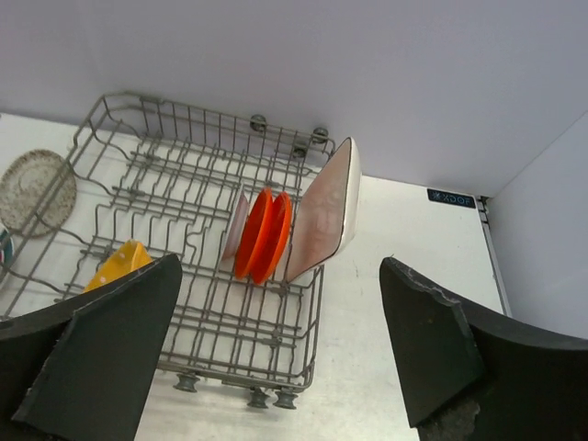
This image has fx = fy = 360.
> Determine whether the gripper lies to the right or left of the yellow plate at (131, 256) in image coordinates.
right
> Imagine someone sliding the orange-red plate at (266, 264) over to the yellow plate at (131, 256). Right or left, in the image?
left
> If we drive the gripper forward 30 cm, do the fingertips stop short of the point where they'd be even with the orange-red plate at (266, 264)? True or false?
false
